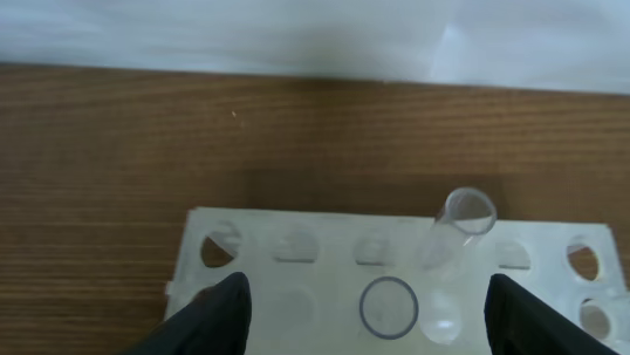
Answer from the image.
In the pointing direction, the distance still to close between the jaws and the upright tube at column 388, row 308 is 3.4 cm.
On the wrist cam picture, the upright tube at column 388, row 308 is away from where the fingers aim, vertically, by 4.2 cm down.
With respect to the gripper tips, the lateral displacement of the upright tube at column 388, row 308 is 0.7 cm to the right.
